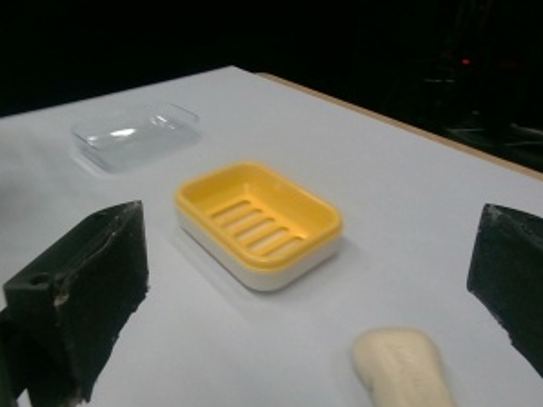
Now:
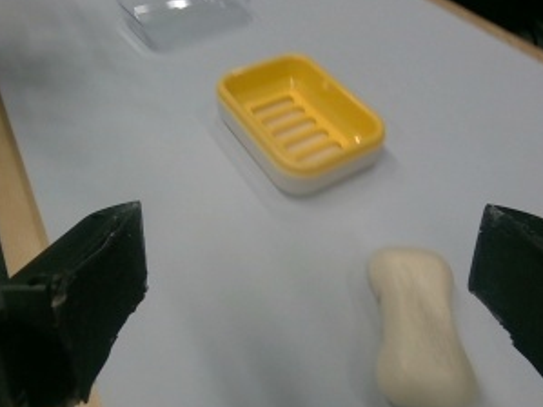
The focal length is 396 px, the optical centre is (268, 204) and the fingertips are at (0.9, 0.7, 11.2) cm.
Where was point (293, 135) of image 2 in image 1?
[254, 234]
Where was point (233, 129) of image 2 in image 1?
[194, 235]
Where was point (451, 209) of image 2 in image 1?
[421, 286]
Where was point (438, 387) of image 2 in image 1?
out of view
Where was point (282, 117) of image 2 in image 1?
[241, 219]
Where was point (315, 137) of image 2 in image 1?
[275, 234]
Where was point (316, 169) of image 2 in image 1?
[283, 261]
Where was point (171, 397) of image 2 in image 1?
out of view
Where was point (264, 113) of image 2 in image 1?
[223, 217]
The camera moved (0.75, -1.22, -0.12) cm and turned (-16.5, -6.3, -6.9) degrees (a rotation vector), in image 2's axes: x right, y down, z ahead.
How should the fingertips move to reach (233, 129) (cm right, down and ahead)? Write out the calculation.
In image 1: (194, 235)
Lens distortion: small
Corrected for the turn = (194, 235) rotated by (16.5, 6.3, 6.9) degrees = (241, 114)
Parallax in y = 114 - 129 = -15 px
Pixels from centre = 114 - 204 = -90 px
Depth = (focal length * move down - pixels from centre * move ahead) / parallax = (396 * (-1.22) - (-90) * (-0.12)) / (-15) = (-483.12 - 10.8) / (-15) = -493.92 / (-15) = 32.9 cm
Right of the camera = (x - centre x) * depth / focal length = (233 - 268) * 32.9 / 396 = -2.9 cm
Down from the camera = (y - centre y) * depth / focal length = (129 - 204) * 32.9 / 396 = -6.2 cm
Offset = (right, down, depth) - fingertips = (-2.9, -6.2, 32.9) - (0.9, 0.7, 11.2) = (-3.8, -6.9, 21.7) cm
Between the fingers? no
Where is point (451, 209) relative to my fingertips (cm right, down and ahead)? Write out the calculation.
In image 1: (421, 286)
Lens distortion: small
Corrected for the turn = (421, 286) rotated by (16.5, 6.3, 6.9) degrees = (465, 193)
Parallax in y = 193 - 209 = -16 px
Pixels from centre = 193 - 204 = -11 px
Depth = (focal length * move down - pixels from centre * move ahead) / parallax = (396 * (-1.22) - (-11) * (-0.12)) / (-16) = (-483.12 - 1.32) / (-16) = -484.44 / (-16) = 30.3 cm
Right of the camera = (x - centre x) * depth / focal length = (451 - 268) * 30.3 / 396 = 14.0 cm
Down from the camera = (y - centre y) * depth / focal length = (209 - 204) * 30.3 / 396 = 0.4 cm
Offset = (right, down, depth) - fingertips = (14.0, 0.4, 30.3) - (0.9, 0.7, 11.2) = (13.1, -0.3, 19.1) cm
Between the fingers? no
